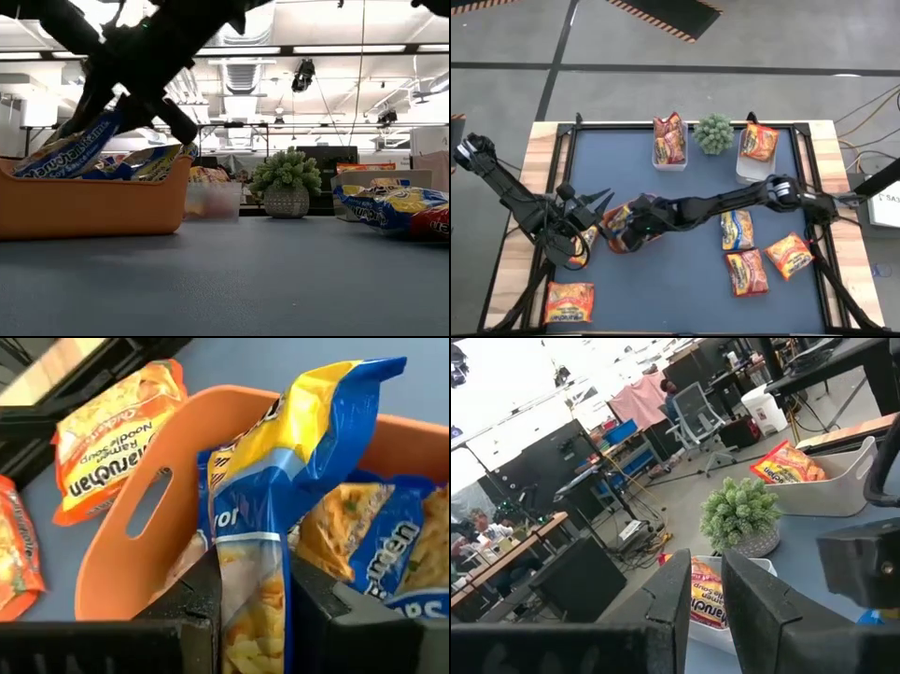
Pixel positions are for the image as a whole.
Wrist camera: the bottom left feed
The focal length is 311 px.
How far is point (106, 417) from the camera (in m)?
0.262
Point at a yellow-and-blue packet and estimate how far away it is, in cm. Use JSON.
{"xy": [289, 480], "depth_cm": 7.7}
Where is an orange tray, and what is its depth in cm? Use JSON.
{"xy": [128, 541], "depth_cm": 17.3}
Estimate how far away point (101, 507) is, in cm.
25.4
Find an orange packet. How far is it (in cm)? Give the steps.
Position in the image: (108, 436)
Edge pixels: (62, 496), (157, 361)
Size in the image = sqrt((157 - 62)^2 + (496 - 361)^2) = 165 px
True size: about 14.1 cm
Depth = focal length * true size / size in the image = 311 * 14.1 / 165 = 26.6 cm
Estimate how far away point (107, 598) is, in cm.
16.2
